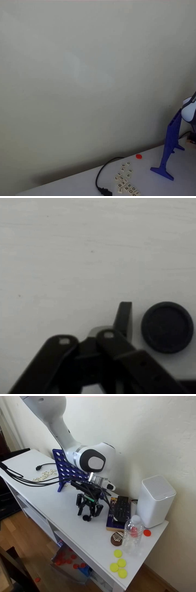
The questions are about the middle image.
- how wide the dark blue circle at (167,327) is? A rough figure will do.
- 3 centimetres
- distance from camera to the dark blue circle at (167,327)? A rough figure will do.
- 16 centimetres
